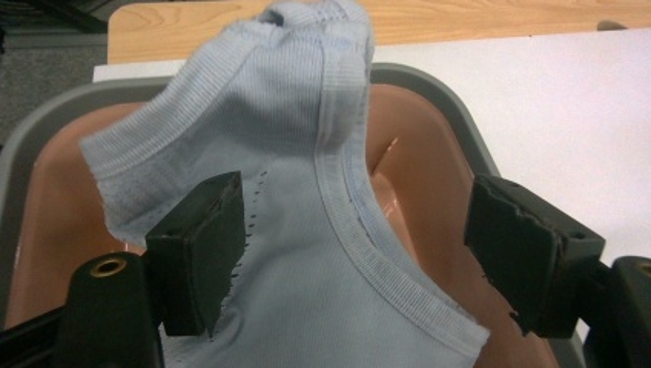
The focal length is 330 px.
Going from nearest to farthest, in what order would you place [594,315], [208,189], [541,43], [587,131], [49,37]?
1. [594,315]
2. [208,189]
3. [587,131]
4. [541,43]
5. [49,37]

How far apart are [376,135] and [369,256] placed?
0.09 meters

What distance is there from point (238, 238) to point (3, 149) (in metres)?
0.10

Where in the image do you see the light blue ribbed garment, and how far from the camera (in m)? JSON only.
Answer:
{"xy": [307, 253], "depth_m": 0.144}

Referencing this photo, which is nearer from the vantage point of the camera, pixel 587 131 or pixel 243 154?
pixel 243 154

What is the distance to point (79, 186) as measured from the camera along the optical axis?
0.15 meters

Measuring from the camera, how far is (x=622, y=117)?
0.30 m

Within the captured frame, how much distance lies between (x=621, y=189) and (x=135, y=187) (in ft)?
1.11

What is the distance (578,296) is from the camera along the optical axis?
0.230ft

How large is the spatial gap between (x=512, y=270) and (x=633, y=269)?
0.077 ft

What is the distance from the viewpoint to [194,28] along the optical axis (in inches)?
12.16

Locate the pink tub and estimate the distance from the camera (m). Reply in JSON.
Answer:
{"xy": [415, 177], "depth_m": 0.206}

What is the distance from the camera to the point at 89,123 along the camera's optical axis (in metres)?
0.15

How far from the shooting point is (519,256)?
0.08 metres

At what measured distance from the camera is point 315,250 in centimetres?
14.4

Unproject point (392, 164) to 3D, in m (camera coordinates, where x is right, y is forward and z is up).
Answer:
(0.044, 0.222, 0.013)

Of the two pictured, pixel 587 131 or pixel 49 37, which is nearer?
pixel 587 131

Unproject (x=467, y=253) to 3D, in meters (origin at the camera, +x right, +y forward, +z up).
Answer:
(0.072, 0.168, -0.035)

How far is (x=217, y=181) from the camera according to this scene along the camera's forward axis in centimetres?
9.6
